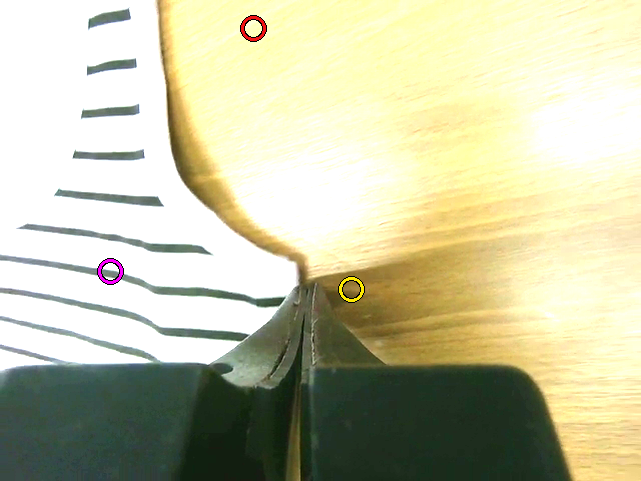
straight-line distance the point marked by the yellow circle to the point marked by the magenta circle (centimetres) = 11.3
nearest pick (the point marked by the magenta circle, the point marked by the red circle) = point marked by the red circle
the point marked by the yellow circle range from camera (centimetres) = 14.7
